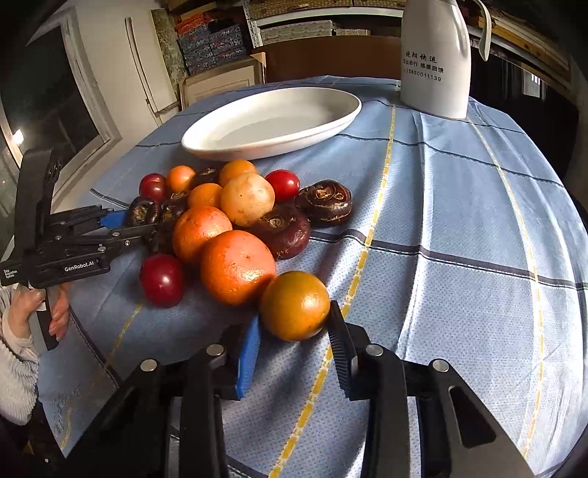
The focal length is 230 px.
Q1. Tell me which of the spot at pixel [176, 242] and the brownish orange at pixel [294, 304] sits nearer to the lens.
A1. the brownish orange at pixel [294, 304]

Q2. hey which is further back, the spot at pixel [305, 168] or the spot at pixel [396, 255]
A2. the spot at pixel [305, 168]

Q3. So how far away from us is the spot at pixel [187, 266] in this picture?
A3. approximately 148 mm

